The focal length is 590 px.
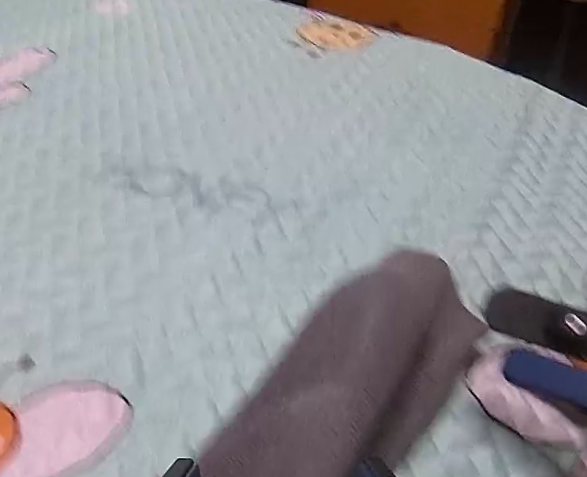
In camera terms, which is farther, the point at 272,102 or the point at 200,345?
the point at 272,102

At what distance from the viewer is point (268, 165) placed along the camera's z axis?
1.287 feet

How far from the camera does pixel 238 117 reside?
0.44 m

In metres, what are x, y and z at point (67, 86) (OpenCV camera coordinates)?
(-0.191, -0.136, 0.469)

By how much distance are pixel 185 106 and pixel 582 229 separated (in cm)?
30.6

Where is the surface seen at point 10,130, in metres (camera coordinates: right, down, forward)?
(-0.214, -0.089, 0.411)

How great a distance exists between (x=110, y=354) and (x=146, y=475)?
0.07m

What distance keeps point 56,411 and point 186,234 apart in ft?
0.43

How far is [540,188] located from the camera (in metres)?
0.40

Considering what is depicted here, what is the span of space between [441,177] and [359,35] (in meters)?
0.26

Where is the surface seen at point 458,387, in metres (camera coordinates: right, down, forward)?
(0.078, 0.068, 0.263)

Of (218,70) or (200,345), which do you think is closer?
(200,345)

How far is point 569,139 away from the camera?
1.518ft

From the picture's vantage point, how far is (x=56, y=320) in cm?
27.3

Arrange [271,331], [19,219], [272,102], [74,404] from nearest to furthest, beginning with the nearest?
[74,404] → [271,331] → [19,219] → [272,102]

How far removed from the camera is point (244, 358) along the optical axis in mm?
267

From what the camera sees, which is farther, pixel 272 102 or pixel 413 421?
pixel 272 102

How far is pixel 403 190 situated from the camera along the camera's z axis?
0.38 metres

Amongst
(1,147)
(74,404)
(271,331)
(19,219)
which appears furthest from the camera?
(1,147)

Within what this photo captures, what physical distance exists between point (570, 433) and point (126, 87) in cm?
41.3

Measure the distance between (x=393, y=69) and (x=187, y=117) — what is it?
0.21 m

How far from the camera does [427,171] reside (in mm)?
403

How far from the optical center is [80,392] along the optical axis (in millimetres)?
242
